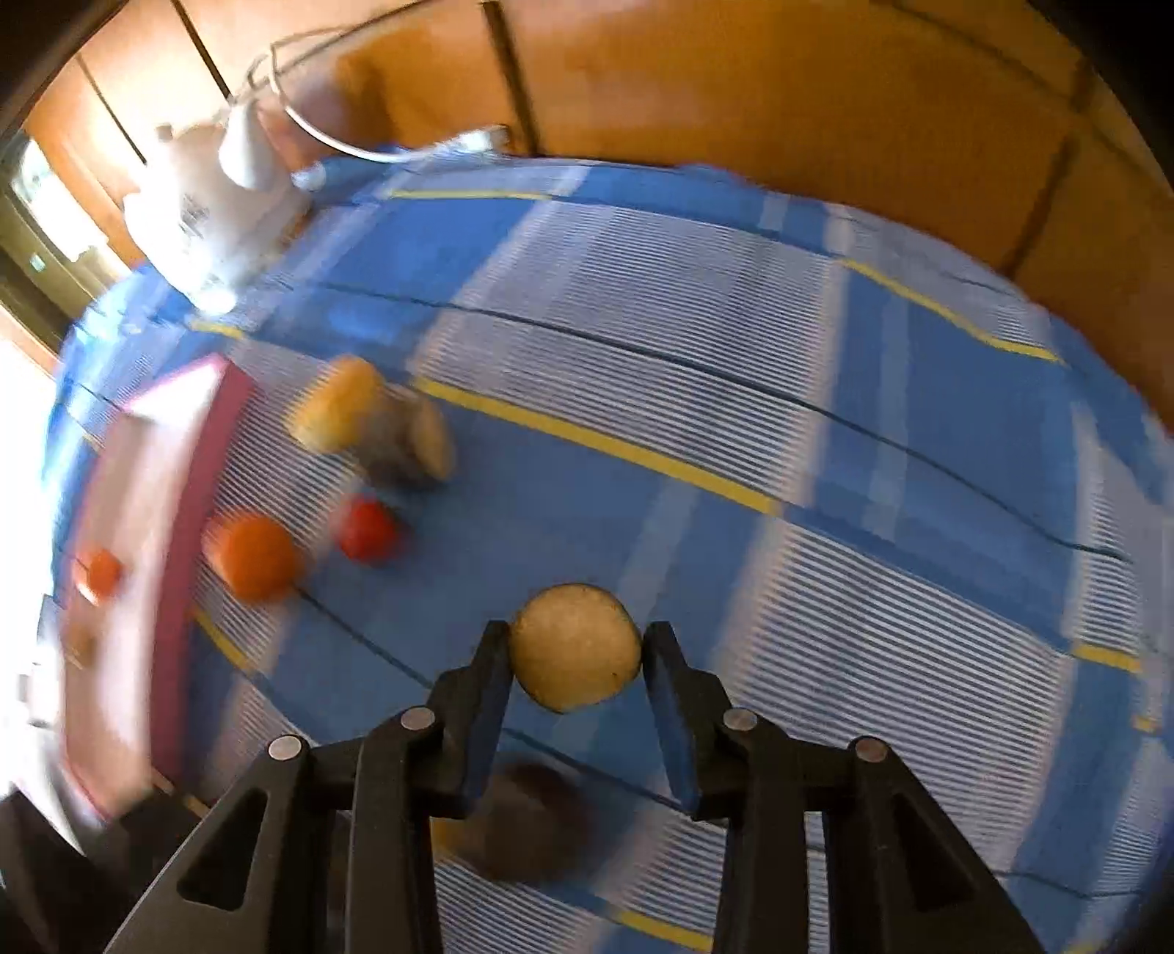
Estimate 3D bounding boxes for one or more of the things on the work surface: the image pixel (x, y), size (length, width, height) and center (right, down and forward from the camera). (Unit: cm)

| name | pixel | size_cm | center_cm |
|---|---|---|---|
| red tomato | [369, 532] | [2.3, 1.8, 1.9] | [-8.4, 2.1, 16.1] |

